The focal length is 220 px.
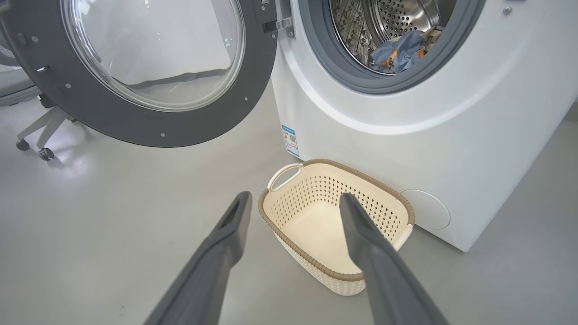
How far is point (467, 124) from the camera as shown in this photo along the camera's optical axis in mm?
313

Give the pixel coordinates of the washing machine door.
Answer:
(144, 68)

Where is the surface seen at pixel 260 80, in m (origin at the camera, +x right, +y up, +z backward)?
(-0.065, 0.187, -0.505)

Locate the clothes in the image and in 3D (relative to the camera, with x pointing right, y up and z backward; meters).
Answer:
[397, 52], at (0.218, 0.222, -0.444)

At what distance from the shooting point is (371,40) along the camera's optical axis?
1.785ft

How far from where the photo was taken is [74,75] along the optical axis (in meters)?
0.347

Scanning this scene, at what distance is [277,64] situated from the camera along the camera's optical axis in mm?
564

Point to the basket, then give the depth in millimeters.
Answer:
(307,199), 583 millimeters

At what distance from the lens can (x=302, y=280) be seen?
1.501 feet

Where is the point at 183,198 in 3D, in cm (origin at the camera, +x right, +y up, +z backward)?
(-34.2, -11.5, -71.7)

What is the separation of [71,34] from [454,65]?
56.0 centimetres

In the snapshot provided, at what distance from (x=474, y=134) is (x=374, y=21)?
431 millimetres

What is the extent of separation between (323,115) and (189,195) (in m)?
0.498

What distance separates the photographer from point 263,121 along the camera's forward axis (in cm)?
103.3

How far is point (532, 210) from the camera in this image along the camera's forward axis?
0.506 metres

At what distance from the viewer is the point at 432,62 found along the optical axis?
12.57 inches

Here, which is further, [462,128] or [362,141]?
[362,141]

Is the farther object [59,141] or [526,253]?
[59,141]

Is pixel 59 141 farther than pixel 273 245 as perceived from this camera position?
Yes

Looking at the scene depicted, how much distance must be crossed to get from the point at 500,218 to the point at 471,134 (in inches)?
13.30
